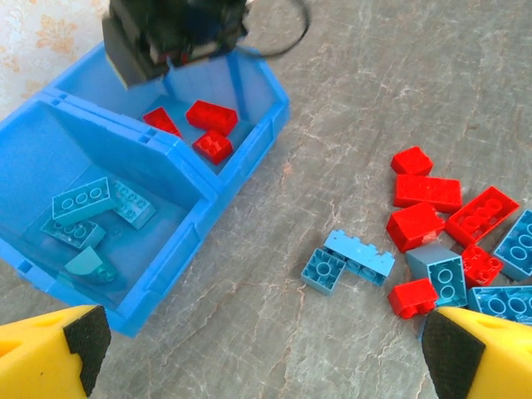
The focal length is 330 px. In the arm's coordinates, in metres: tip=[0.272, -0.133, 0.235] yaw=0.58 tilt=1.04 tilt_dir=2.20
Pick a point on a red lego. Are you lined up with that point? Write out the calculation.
Red lego: at (470, 224)
Spot straight below the gripper: (293, 384)
Error right in the image ≈ 0.185 m
Error up in the image ≈ 0.137 m
Image right, in the arm's axes = (cos(yaw), sin(yaw)) = (cos(0.58), sin(0.58)) = (0.836, 0.548)
Image up, in the arm's axes = (-sin(yaw), cos(yaw)) = (-0.548, 0.836)
Move = error right * image right + error up * image up = 0.185 * (0.836, 0.548) + 0.137 * (-0.548, 0.836) = (0.080, 0.216) m
Goal = tip + move = (0.272, -0.133) + (0.080, 0.216) = (0.352, 0.083) m
Distance to move = sqrt(0.080^2 + 0.216^2) = 0.230 m
Lined up (within 0.02 m)? 0.230 >= 0.02, so no
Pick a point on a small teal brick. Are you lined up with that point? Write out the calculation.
Small teal brick: at (78, 204)
Spot straight below the gripper: (293, 384)
Error right in the image ≈ -0.223 m
Error up in the image ≈ 0.171 m
Image right, in the arm's axes = (cos(yaw), sin(yaw)) = (cos(0.58), sin(0.58)) = (0.836, 0.548)
Image up, in the arm's axes = (-sin(yaw), cos(yaw)) = (-0.548, 0.836)
Move = error right * image right + error up * image up = -0.223 * (0.836, 0.548) + 0.171 * (-0.548, 0.836) = (-0.280, 0.021) m
Goal = tip + move = (0.272, -0.133) + (-0.280, 0.021) = (-0.008, -0.112) m
Distance to move = sqrt((-0.280)^2 + 0.021^2) = 0.281 m
Lined up (within 0.02 m)? 0.281 >= 0.02, so no
